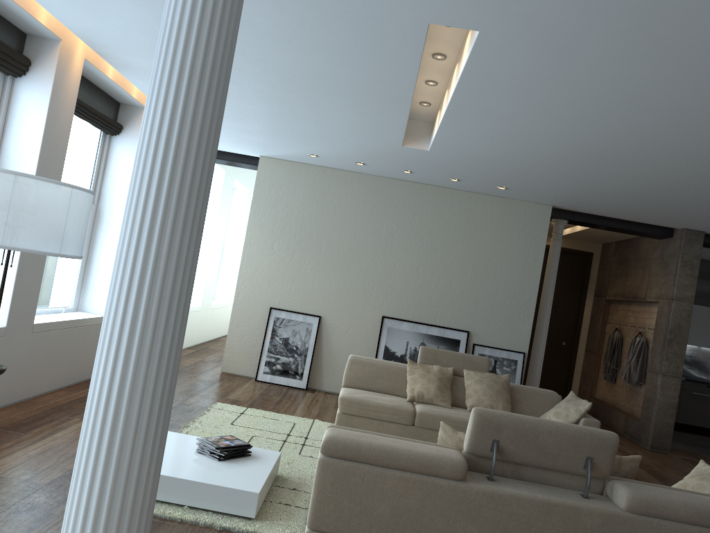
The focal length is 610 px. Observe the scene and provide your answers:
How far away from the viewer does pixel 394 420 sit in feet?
19.8

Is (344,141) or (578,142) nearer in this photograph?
(578,142)

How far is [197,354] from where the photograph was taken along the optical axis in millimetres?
9538

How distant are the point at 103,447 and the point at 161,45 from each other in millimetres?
830

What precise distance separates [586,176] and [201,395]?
471 cm

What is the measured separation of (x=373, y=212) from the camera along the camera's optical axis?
834 centimetres

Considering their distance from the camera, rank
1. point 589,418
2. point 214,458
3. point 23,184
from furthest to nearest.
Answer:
1. point 589,418
2. point 214,458
3. point 23,184

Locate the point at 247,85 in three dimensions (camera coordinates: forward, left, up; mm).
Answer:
(5240, 913, 1545)

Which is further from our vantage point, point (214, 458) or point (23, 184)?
point (214, 458)

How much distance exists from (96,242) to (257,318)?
2.40 metres

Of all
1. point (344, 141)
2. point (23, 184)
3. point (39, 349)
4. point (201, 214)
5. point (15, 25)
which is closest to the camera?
point (201, 214)

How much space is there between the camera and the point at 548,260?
8725mm

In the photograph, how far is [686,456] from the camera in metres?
8.21

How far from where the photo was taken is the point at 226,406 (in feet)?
20.8

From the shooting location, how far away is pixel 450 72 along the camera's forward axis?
4953 mm

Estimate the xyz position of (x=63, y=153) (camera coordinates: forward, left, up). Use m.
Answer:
(5.24, 2.48, 0.97)

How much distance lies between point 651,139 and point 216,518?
4.14m

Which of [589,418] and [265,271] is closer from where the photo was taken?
[589,418]

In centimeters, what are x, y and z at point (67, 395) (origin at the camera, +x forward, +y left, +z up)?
(572, 267, -120)

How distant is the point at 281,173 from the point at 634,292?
5.65 m

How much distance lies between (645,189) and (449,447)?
171 inches

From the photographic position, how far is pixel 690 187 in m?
6.06

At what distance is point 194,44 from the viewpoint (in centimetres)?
126
